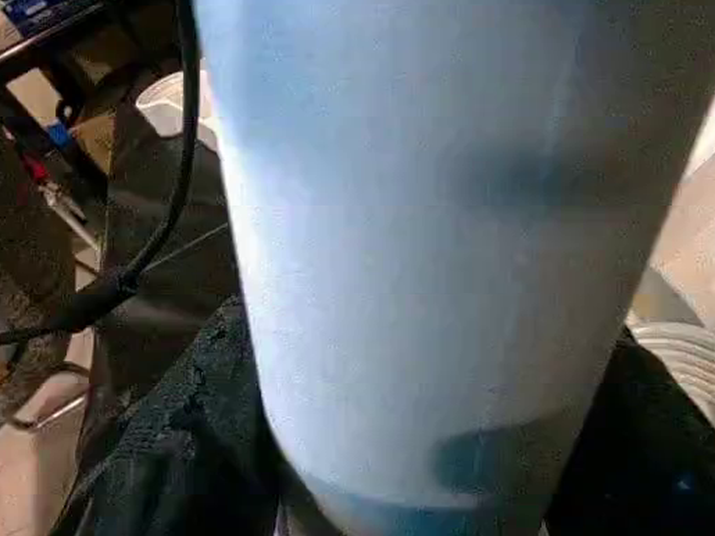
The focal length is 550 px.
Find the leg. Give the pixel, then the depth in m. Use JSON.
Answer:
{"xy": [443, 195], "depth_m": 0.048}

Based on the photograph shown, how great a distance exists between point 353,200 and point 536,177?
1.6 centimetres

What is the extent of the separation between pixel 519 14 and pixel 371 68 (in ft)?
0.04

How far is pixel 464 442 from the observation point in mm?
62

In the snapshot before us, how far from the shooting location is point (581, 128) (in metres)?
0.04

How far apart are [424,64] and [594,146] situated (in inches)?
0.63

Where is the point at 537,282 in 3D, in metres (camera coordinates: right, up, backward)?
(0.017, -0.001, -0.052)

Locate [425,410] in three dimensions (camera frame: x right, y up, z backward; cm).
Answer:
(0.7, -1.5, -6.0)

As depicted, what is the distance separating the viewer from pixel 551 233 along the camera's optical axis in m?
0.05

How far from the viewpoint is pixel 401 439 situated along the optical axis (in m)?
0.06

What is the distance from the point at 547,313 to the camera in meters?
0.05

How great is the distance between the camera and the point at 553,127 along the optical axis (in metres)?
0.04

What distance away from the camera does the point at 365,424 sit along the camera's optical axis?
0.205ft

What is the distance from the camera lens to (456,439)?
0.06m
